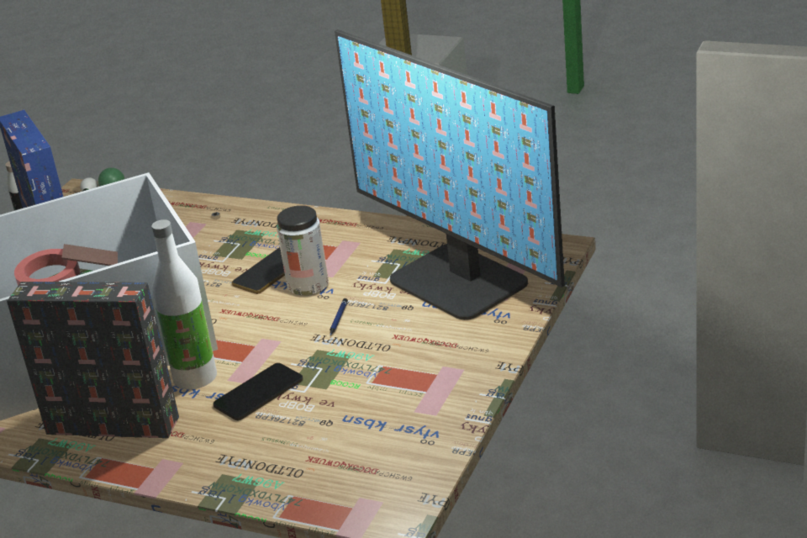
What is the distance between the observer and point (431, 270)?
2.66 meters

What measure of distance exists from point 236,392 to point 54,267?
0.49 meters

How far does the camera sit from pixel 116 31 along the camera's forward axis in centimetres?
594.4

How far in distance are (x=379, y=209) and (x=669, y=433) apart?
4.550 ft

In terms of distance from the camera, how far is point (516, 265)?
247.1cm

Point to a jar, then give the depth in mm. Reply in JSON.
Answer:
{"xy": [302, 250], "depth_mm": 2595}

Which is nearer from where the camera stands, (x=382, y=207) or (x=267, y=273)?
(x=267, y=273)

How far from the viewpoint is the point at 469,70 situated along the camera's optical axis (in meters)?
5.24

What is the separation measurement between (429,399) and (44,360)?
0.62 metres

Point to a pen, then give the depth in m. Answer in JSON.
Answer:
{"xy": [338, 316], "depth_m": 2.564}

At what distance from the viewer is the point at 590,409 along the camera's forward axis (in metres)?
3.47

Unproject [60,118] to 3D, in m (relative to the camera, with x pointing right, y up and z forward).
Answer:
(-1.252, 0.550, 5.260)

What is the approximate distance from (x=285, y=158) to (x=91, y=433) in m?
2.52

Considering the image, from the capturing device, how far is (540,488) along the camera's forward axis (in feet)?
10.63

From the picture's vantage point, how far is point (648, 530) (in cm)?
309.1

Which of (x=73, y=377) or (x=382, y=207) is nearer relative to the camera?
(x=73, y=377)

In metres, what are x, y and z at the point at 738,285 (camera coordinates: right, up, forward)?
(0.704, -0.034, 3.030)

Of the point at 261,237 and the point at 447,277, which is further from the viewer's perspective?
the point at 261,237

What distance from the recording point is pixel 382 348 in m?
2.48
